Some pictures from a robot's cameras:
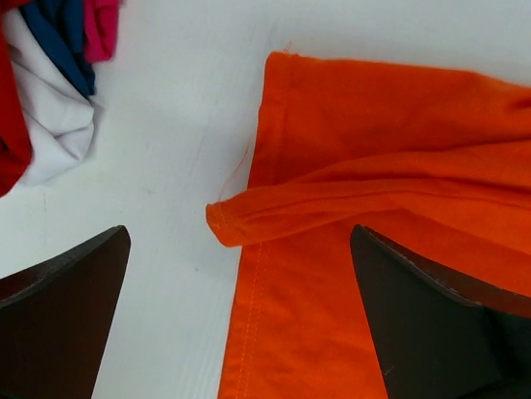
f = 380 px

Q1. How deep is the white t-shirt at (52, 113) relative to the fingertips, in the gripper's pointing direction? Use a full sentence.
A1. Along the gripper's pointing direction, the white t-shirt at (52, 113) lies ahead of the fingertips by 12.7cm.

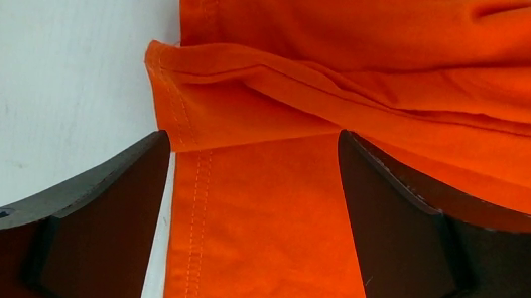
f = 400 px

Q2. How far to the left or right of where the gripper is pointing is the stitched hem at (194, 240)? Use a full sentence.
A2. Measured left/right from the fingertips, the stitched hem at (194, 240) sits 3.2cm to the left.

